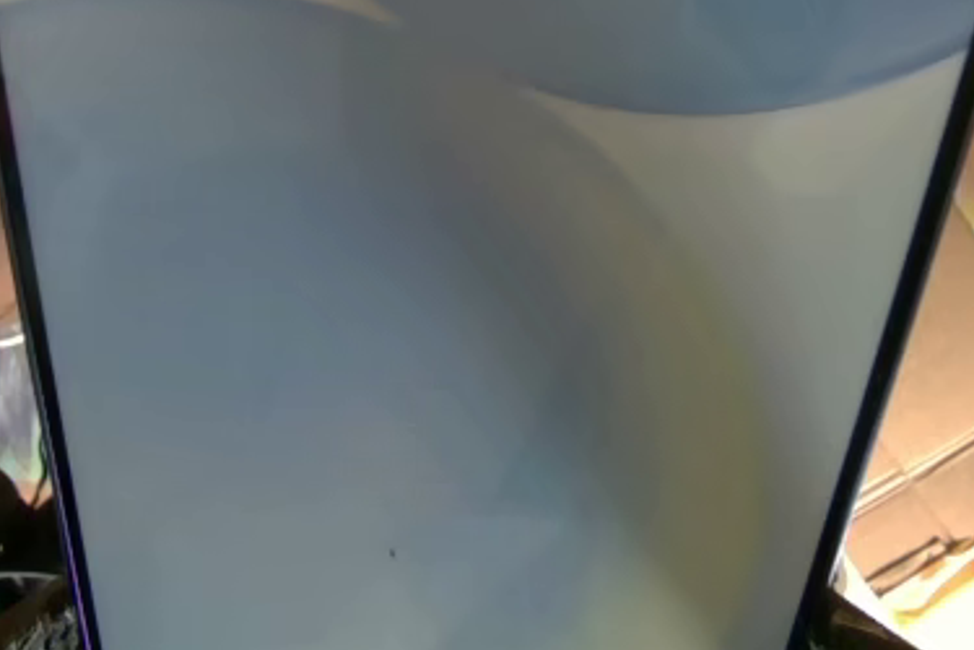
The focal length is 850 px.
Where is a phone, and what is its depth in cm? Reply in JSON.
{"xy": [479, 128], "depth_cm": 6.6}
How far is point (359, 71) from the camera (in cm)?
6.5
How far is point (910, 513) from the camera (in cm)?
98.5
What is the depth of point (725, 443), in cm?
7.6
